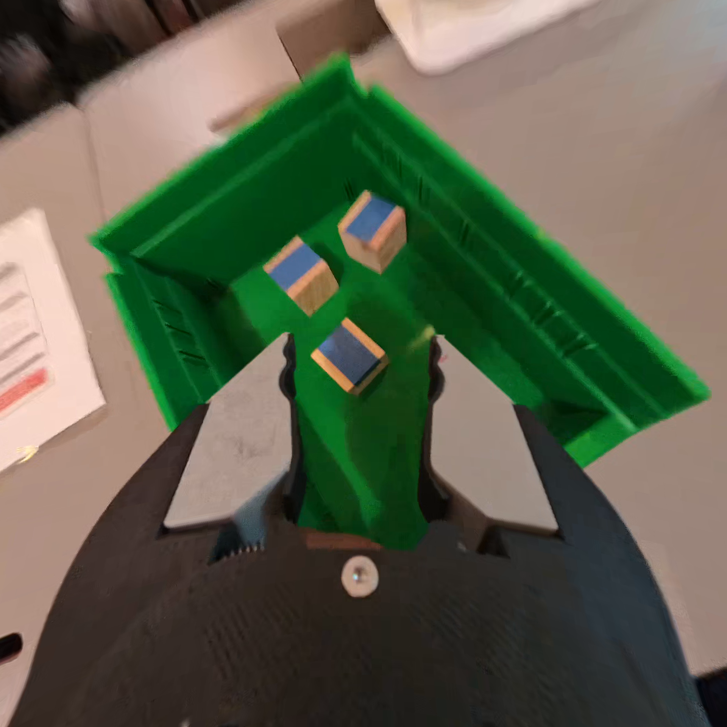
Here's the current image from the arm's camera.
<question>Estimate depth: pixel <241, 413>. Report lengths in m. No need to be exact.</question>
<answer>Roughly 0.09 m from the viewpoint.</answer>
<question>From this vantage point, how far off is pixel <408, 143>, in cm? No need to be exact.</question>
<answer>19 cm.</answer>
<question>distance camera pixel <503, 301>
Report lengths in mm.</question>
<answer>202 mm.</answer>
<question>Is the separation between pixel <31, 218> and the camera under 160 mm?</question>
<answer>no</answer>
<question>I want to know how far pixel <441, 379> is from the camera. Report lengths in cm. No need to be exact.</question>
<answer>10 cm from the camera.</answer>
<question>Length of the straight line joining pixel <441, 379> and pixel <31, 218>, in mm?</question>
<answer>Best guess: 534 mm.</answer>
